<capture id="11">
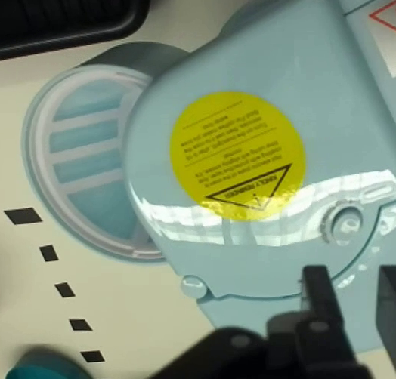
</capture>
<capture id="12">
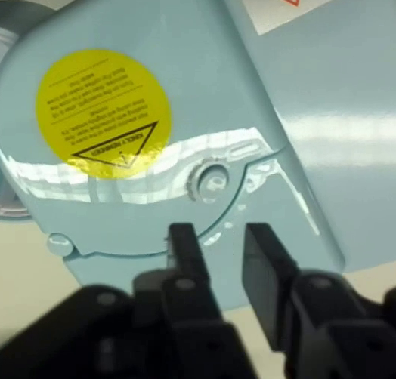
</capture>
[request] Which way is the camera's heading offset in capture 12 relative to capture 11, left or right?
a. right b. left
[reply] a. right
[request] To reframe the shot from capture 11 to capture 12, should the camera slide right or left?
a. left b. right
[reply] b. right
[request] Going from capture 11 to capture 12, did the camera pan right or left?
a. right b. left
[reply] a. right
